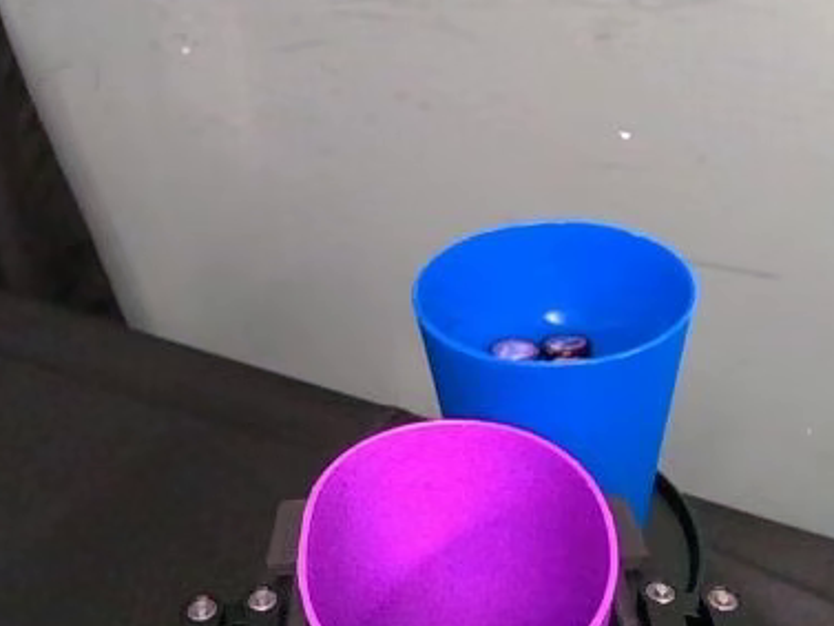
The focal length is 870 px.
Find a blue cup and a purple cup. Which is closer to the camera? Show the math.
Blue cup: at (571, 277), depth ≈ 22.7 cm
Purple cup: at (459, 545), depth ≈ 16.5 cm
Compare the depths: 16.5 < 22.7
Closer to the camera: purple cup
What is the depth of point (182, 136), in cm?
84.2
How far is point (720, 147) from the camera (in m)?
0.564
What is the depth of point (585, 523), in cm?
14.8
